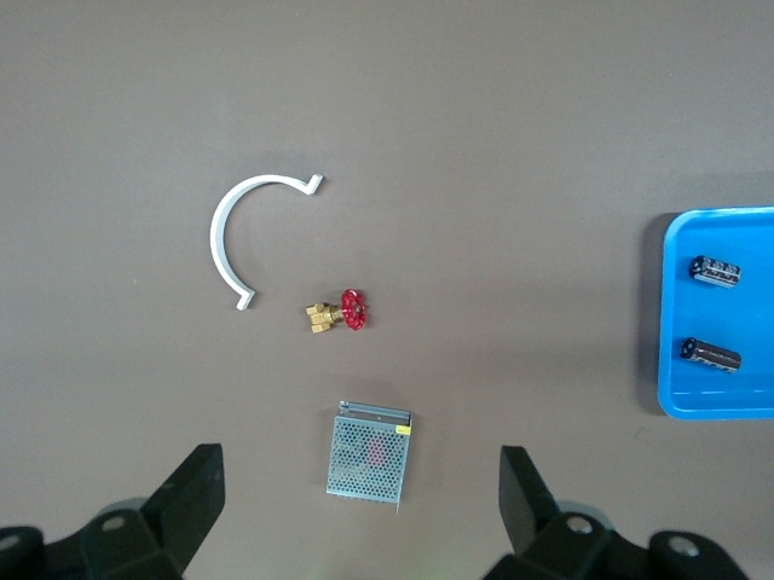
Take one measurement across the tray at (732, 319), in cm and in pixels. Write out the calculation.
Actual size: about 26.2 cm
Opposite edges: (715, 209), (715, 418)
Apparent size = 418 - 209 = 209 px
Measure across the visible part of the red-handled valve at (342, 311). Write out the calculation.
Actual size: about 7.3 cm
Opposite edges: (311, 321), (366, 305)
Apparent size = sqrt((366 - 311)^2 + (321 - 305)^2) = 57 px
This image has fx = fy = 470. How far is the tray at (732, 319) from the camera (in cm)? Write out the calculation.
Distance from the camera = focal length * actual size / apparent size = 470 * 26.2 / 209 = 58.9 cm
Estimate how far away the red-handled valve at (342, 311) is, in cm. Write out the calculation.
Distance from the camera = focal length * actual size / apparent size = 470 * 7.3 / 57 = 60.2 cm
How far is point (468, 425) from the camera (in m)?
0.635
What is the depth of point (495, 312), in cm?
61.1
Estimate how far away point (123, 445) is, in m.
0.662
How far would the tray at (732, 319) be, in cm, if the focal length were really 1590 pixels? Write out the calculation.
Distance from the camera = focal length * actual size / apparent size = 1590 * 26.2 / 209 = 199.3 cm
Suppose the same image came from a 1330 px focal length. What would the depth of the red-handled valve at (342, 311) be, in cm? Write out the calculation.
Distance from the camera = focal length * actual size / apparent size = 1330 * 7.3 / 57 = 170.3 cm
